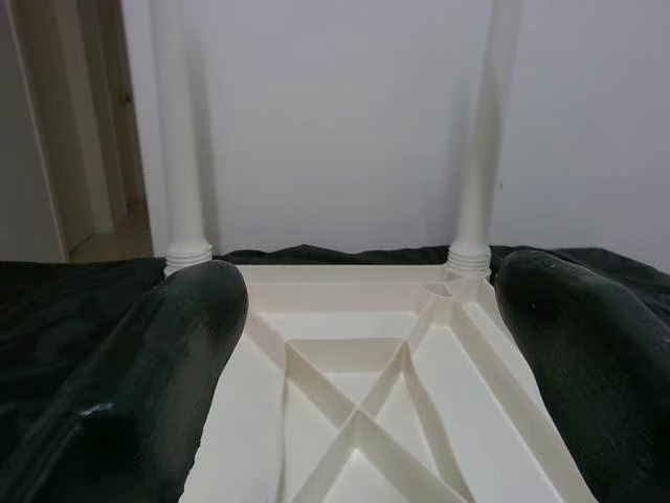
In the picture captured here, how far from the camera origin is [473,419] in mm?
289

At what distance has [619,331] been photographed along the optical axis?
2.56 inches

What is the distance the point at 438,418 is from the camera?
11.09 inches

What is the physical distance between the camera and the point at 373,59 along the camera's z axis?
526mm

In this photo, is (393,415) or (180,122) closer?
(393,415)

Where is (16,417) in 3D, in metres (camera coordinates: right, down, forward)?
(-0.211, 0.108, 0.277)

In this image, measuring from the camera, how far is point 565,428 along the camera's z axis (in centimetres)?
7.8

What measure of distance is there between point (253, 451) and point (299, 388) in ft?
0.212

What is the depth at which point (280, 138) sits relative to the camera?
549 millimetres

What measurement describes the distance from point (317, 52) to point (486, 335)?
37.8cm

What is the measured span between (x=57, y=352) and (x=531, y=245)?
623 mm

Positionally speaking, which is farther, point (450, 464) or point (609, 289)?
point (450, 464)

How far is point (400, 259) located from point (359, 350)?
0.854 feet

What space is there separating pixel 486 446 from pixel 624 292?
0.748 feet

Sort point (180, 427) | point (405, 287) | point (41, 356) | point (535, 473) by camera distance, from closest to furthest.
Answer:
point (180, 427) → point (535, 473) → point (41, 356) → point (405, 287)

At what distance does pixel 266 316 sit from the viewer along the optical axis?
0.426m

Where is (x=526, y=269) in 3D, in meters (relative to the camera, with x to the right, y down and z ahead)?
(0.040, 0.004, 0.092)

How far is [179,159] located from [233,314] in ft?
1.215

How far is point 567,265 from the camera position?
0.085 metres

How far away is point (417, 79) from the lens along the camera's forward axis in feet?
1.780

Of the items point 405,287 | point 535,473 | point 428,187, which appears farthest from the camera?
point 428,187

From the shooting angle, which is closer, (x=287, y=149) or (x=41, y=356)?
(x=41, y=356)

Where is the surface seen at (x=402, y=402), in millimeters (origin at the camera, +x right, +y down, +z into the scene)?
(46, 109, 308)
